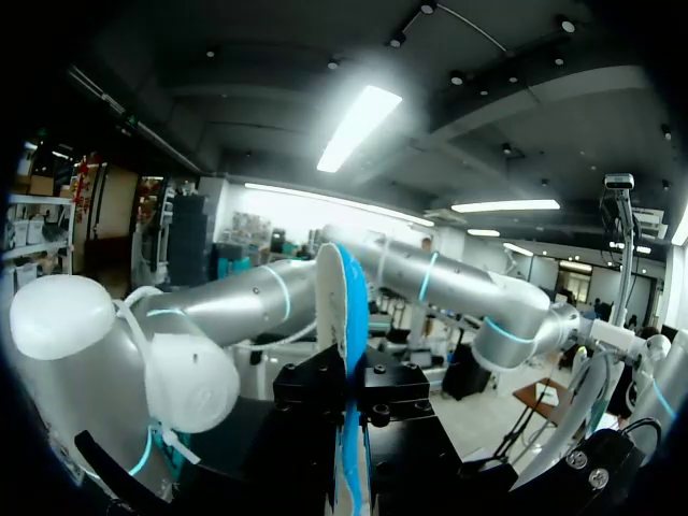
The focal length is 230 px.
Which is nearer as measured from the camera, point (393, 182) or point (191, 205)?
point (191, 205)

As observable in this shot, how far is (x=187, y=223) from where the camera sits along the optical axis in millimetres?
1373

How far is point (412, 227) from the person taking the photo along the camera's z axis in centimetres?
538.3

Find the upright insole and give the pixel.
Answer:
(346, 312)

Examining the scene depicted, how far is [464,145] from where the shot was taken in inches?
92.68

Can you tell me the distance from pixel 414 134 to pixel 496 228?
13.249 ft

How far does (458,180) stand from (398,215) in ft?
5.841

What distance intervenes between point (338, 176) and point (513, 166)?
11.452 ft

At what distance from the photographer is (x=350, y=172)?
430.6cm

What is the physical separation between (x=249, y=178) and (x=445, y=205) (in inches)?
171.40

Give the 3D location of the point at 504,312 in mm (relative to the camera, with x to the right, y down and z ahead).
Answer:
(283, 88, 340)

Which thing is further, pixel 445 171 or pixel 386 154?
pixel 445 171

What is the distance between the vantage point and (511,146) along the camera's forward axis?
7.236 feet

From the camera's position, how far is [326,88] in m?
1.944

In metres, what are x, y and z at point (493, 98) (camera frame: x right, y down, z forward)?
(1.215, -1.404, 1.239)

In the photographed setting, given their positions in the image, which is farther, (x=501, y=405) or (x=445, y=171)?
(x=445, y=171)

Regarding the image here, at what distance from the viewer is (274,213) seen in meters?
4.750

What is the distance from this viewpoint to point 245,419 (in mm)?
530
